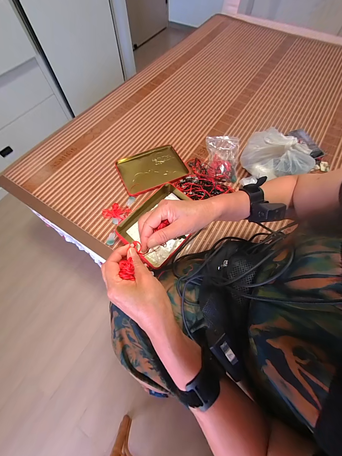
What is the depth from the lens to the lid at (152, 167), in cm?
69.1
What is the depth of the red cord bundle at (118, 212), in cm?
60.9
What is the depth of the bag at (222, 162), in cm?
68.7
